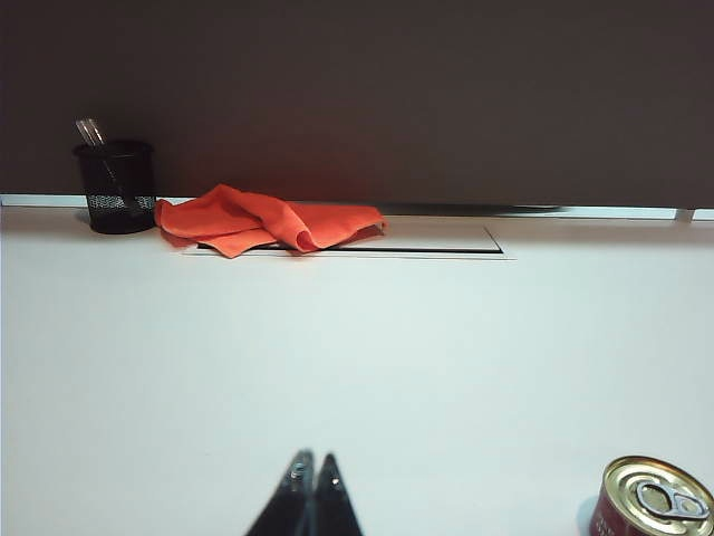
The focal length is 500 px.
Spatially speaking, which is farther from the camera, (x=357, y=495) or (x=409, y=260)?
(x=409, y=260)

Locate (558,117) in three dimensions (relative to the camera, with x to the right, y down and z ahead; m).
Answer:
(0.257, -0.203, 0.681)

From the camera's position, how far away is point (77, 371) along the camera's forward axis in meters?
0.393

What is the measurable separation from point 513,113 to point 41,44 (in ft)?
1.967

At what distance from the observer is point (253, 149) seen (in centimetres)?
68.9

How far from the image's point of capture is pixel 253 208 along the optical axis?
660mm

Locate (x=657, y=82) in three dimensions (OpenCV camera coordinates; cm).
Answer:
(38.0, -24.4, 66.4)

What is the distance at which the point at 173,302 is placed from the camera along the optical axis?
1.616 ft

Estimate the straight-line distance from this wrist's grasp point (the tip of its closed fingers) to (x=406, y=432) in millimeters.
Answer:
262

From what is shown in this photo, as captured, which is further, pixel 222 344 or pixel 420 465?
pixel 222 344

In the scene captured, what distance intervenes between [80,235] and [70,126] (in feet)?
0.495

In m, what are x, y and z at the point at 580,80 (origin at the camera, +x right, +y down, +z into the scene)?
(0.278, -0.244, 0.660)

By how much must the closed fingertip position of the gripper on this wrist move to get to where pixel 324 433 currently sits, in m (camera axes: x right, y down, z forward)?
(-0.019, 0.072, 0.245)

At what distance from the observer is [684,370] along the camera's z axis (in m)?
0.423

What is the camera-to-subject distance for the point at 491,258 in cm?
61.8

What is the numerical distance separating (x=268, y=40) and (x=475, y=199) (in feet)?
1.145

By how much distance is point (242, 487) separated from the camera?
0.983 feet

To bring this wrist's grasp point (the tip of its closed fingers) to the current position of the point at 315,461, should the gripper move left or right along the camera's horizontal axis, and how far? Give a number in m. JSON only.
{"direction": "left", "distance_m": 0.023}

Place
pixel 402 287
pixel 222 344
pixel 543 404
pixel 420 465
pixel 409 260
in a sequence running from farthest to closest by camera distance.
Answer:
1. pixel 409 260
2. pixel 402 287
3. pixel 222 344
4. pixel 543 404
5. pixel 420 465

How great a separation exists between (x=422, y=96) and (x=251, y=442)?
0.496 m

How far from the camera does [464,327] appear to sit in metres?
0.470

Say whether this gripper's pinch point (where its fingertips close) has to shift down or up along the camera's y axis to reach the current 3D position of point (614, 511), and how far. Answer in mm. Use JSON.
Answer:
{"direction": "down", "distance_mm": 84}

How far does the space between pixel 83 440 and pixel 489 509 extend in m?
0.257

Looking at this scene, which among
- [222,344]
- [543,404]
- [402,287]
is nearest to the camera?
[543,404]

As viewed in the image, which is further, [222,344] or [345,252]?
[345,252]

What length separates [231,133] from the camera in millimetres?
679

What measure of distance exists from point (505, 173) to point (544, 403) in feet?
1.368
